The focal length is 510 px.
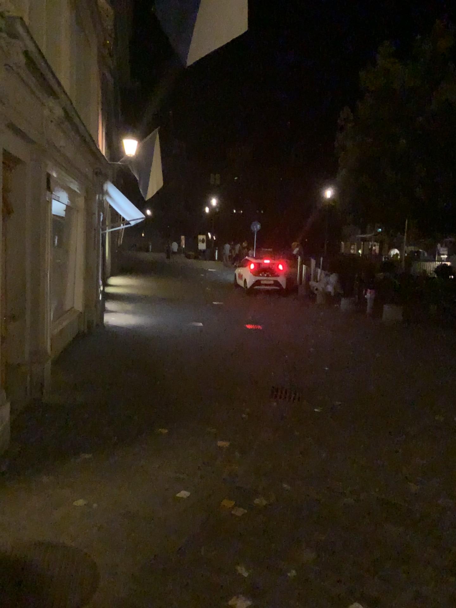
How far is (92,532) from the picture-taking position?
2.82 metres

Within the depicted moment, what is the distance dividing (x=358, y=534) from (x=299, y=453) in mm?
1247

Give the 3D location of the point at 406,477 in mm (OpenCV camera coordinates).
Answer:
(1328, 1336, 3758)

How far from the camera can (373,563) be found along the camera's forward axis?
8.77ft

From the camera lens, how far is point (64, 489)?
3.31m

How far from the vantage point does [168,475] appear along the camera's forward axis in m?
3.63

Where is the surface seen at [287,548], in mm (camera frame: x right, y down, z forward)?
(330, 1375, 2771)

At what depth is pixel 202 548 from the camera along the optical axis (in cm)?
273

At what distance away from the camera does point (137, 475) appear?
3.59m

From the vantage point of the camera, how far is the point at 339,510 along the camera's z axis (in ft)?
10.5

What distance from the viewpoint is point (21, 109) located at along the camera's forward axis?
165 inches

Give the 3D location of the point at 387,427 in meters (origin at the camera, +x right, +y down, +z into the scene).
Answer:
(1.55, 1.26, 4.89)

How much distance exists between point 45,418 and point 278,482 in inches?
91.5

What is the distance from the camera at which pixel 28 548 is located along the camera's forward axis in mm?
2637
